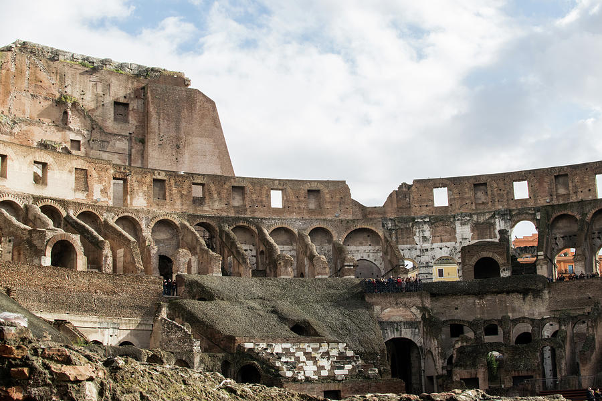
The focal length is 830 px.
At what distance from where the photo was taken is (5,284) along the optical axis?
3491cm

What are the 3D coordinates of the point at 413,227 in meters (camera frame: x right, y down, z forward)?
(7.18, 1.73, 52.69)

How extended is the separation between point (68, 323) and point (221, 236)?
53.8 ft

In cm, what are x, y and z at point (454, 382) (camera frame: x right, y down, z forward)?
(694, 824, 3738)

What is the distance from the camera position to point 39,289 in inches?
1415

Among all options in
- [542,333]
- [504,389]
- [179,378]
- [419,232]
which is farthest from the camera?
[419,232]

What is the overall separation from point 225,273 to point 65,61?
18608 mm

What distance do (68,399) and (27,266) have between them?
20.9m

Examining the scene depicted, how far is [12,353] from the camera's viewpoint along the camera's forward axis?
16.3m

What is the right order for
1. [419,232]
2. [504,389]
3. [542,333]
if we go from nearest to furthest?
[504,389] < [542,333] < [419,232]

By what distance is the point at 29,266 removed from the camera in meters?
36.0

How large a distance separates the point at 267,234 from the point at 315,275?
14.1ft

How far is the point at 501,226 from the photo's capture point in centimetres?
5162

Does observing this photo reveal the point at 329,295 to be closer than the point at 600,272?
Yes

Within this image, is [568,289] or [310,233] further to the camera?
[310,233]

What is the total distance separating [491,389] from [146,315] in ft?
52.9

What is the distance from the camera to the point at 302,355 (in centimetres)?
3597

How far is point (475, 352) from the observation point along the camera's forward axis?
38719 mm

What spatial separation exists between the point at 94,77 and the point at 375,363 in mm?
29397

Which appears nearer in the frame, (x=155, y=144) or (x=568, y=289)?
(x=568, y=289)

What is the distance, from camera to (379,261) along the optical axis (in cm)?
5253

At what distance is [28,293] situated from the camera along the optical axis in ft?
116

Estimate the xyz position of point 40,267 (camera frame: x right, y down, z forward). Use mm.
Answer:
(-11491, 2965, 36469)
